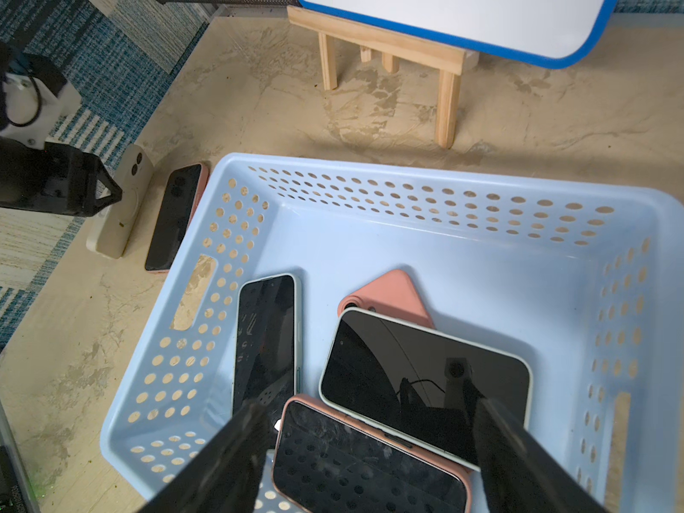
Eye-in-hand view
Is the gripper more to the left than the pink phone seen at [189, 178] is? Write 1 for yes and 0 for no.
0
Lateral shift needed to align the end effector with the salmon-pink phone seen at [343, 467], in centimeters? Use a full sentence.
Taken left-right from the claw, the salmon-pink phone seen at [343, 467] is located 2.3 centimeters to the left.
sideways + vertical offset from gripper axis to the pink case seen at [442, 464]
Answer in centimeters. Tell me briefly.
Shift 4.9 centimeters to the right and 12.5 centimeters down.
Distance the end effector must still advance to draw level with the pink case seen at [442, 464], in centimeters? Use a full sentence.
To be level with the pink case seen at [442, 464], the gripper must still advance 5.7 centimeters.
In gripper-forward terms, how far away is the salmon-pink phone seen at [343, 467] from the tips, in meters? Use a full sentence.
The gripper's remaining advance to be level with the salmon-pink phone seen at [343, 467] is 0.067 meters.
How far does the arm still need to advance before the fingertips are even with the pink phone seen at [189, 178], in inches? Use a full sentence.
The gripper's remaining advance to be level with the pink phone seen at [189, 178] is 13.9 inches.
